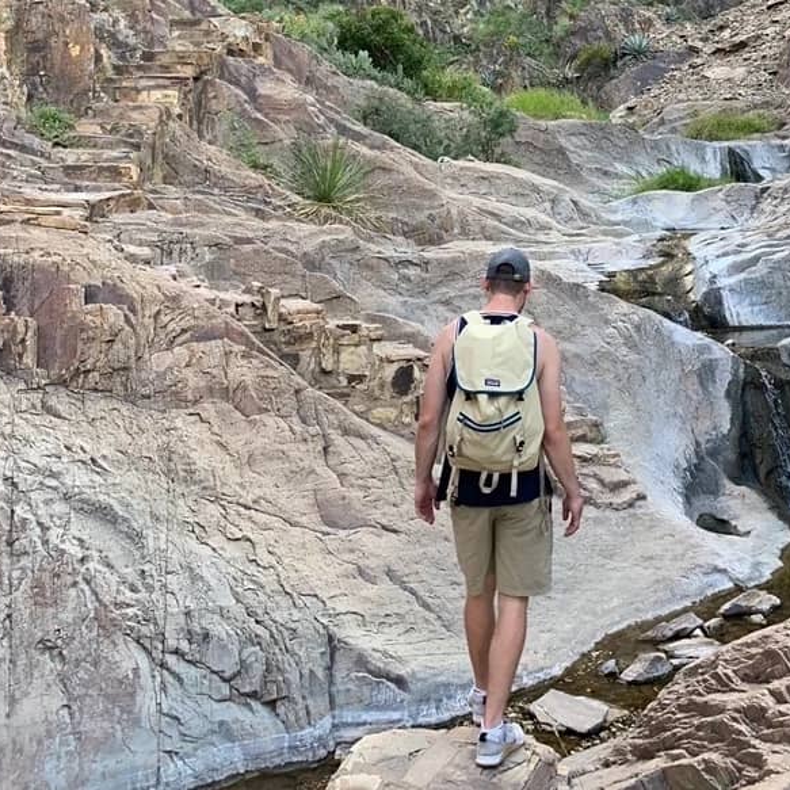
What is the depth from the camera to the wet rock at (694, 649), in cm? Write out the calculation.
Edge pixels: (668, 655), (719, 642)
Actual span parallel to the image plane ≈ 33.2 cm
Apparent span = √((719 − 668)² + (655 − 642)²) = 53 px
Focal length ≈ 1030 px
Depth = focal length × actual span ÷ apparent span = 1030 × 33.2 ÷ 53 = 645.2 cm
